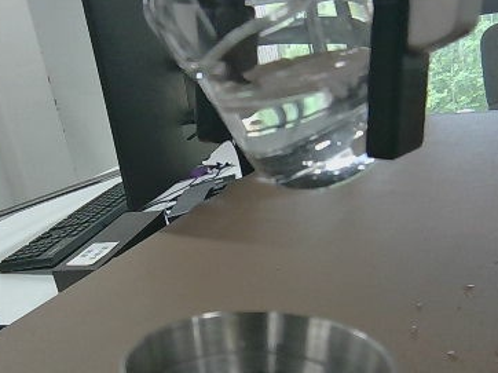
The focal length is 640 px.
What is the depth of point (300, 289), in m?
0.654
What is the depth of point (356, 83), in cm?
16.6
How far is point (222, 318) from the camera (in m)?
0.124
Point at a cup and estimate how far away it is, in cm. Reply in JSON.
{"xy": [259, 6], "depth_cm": 16.5}
